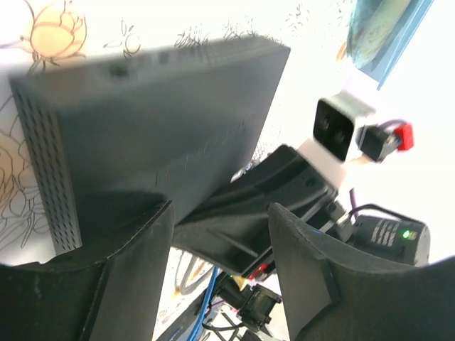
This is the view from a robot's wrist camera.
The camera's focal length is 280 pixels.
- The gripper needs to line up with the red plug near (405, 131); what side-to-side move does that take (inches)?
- Right: 5.0 inches
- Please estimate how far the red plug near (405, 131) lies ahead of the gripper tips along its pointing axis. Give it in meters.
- 0.063 meters
